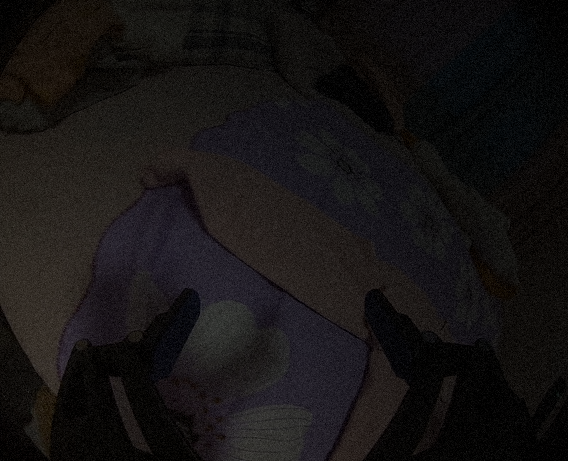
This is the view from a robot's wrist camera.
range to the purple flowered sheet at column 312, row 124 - 469 millimeters
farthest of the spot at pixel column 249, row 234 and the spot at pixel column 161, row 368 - the spot at pixel column 249, row 234
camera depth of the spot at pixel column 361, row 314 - 242 millimeters
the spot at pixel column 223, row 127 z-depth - 290 millimeters
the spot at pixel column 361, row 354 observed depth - 214 millimeters
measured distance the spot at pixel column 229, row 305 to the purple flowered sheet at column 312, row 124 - 450 millimeters
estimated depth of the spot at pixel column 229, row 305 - 170 millimeters
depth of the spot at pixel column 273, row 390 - 145 millimeters
